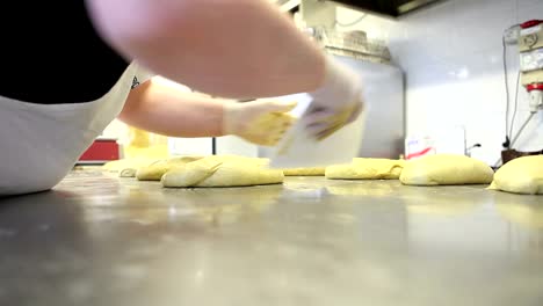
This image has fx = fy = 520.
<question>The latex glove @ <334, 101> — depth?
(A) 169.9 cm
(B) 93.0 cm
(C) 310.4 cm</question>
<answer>(B) 93.0 cm</answer>
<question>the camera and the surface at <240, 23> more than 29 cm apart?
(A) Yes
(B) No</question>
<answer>(A) Yes</answer>
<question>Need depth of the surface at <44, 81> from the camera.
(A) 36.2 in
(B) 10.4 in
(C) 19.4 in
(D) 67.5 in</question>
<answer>(A) 36.2 in</answer>
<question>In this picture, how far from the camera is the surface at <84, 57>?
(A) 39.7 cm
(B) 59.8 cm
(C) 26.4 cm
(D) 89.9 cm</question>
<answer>(D) 89.9 cm</answer>
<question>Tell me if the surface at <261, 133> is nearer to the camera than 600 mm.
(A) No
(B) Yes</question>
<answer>(A) No</answer>
